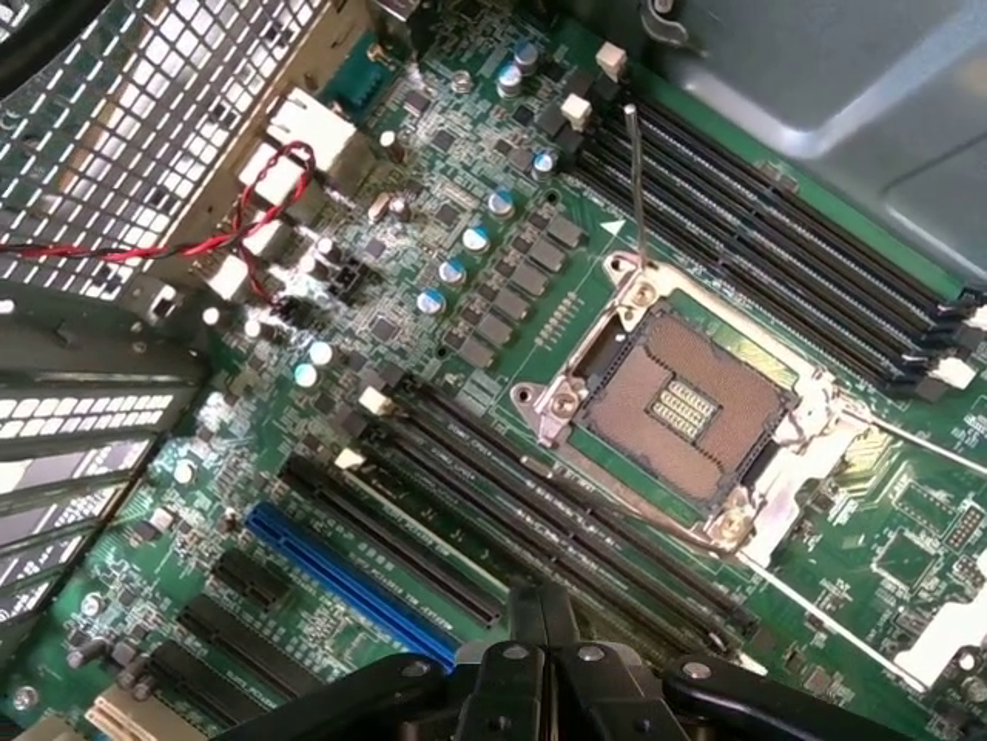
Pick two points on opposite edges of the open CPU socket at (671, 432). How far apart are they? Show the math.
Actual span ≈ 7.8 cm
Opposite edges: (620, 504), (753, 319)
Span in the image = √((753 - 620)² + (504 - 319)²) = 228 px
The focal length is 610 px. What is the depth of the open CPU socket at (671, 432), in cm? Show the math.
Depth = focal length × actual span / span in the image = 610 × 7.8 / 228 = 20.9 cm
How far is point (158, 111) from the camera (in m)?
0.150
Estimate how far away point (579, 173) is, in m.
0.207
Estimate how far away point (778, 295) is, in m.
0.204
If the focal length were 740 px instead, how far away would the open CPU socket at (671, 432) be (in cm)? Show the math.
Depth = focal length × actual span / span in the image = 740 × 7.8 / 228 = 25.3 cm
